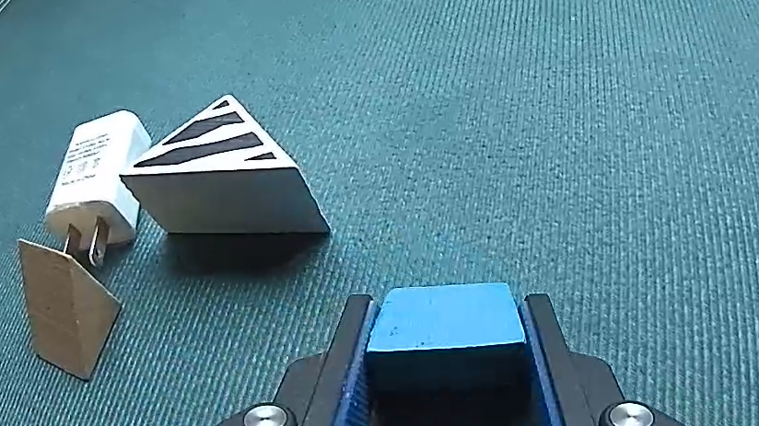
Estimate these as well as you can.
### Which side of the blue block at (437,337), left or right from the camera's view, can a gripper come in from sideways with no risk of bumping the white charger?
right

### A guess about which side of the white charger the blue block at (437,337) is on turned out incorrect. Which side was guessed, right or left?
left

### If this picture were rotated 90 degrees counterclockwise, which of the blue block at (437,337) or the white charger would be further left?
the white charger

